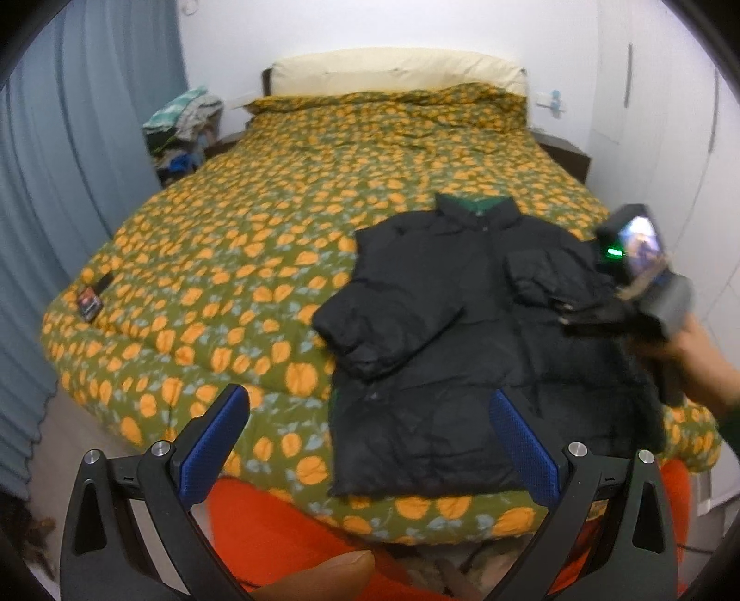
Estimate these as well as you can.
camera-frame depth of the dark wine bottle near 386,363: not in frame
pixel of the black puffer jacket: 443,323
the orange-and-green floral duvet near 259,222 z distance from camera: 66.5 centimeters
